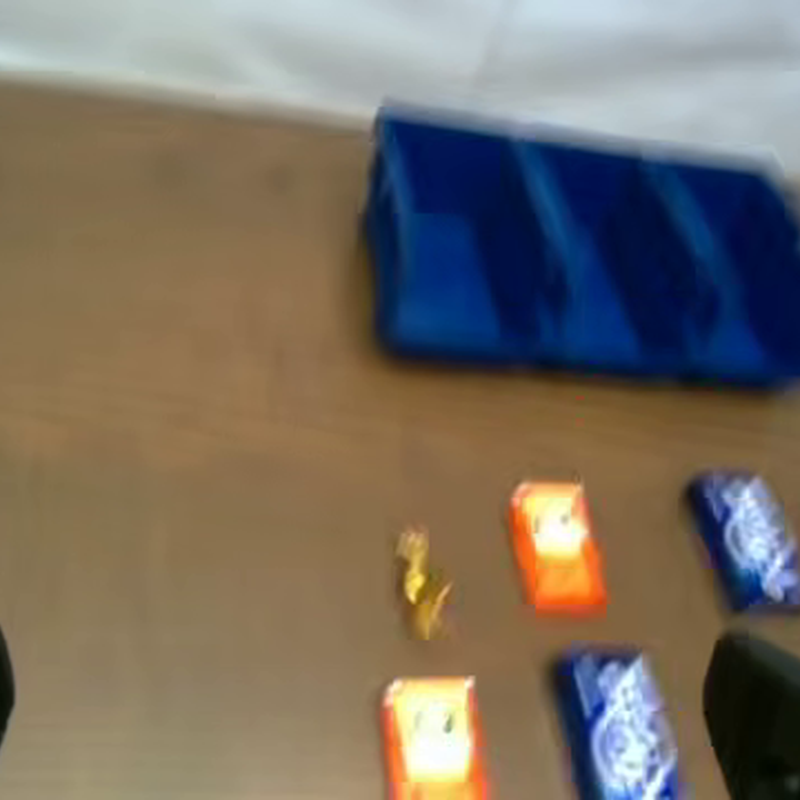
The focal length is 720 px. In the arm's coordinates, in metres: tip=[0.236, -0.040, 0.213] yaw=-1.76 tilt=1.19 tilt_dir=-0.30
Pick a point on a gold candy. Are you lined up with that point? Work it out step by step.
Gold candy: pixel (425, 585)
Going straight down, the gripper lands: below the image
Error right in the image ≈ 0.078 m
Error up in the image ≈ 0.120 m
Image right, in the arm's axes = (cos(yaw), sin(yaw)) = (cos(-1.76), sin(-1.76)) = (-0.188, -0.982)
Image up, in the arm's axes = (-sin(yaw), cos(yaw)) = (0.982, -0.188)
Move = error right · image right + error up · image up = 0.078 · (-0.188, -0.982) + 0.120 · (0.982, -0.188) = (0.103, -0.099) m
Target = tip + move = (0.236, -0.040) + (0.103, -0.099) = (0.339, -0.139) m
Length of the move = √(0.103² + (-0.099)²) = 0.143 m
Lined up (within 0.02 m)? 0.143 ≥ 0.02, so no
